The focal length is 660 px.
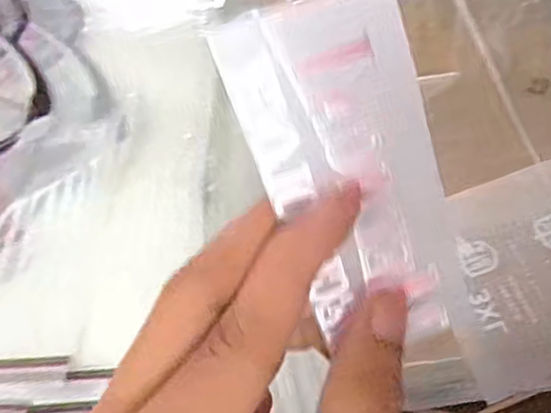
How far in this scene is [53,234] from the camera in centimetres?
39.2

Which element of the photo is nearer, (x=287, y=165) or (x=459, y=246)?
(x=287, y=165)

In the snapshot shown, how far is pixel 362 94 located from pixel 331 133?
0.012 m

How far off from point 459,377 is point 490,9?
26.6 centimetres

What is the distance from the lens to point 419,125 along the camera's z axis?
16.0 cm

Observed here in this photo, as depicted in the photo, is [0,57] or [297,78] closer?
[297,78]

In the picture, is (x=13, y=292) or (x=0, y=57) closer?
(x=13, y=292)

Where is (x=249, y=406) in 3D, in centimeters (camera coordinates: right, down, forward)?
(-0.5, 4.6, 15.2)

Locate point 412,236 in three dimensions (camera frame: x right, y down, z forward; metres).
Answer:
(0.036, 0.008, 0.168)

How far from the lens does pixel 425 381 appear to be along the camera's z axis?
30.4 centimetres

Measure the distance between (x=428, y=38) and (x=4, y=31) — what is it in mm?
286

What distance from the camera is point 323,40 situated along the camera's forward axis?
5.97 inches

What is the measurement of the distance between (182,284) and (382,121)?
62 millimetres

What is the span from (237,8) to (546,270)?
29.0 centimetres

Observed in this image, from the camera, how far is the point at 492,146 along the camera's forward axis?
37.2cm

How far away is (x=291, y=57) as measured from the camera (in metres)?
0.151

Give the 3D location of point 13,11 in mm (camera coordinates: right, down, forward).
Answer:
(-173, -132, 515)

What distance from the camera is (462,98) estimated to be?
400 millimetres

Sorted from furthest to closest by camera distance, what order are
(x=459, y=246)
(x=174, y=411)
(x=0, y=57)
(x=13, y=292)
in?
(x=0, y=57), (x=13, y=292), (x=459, y=246), (x=174, y=411)

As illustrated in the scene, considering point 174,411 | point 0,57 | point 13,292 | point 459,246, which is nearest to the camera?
point 174,411

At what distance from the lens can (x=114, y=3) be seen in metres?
0.507

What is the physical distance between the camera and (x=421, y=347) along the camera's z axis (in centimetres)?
31.2
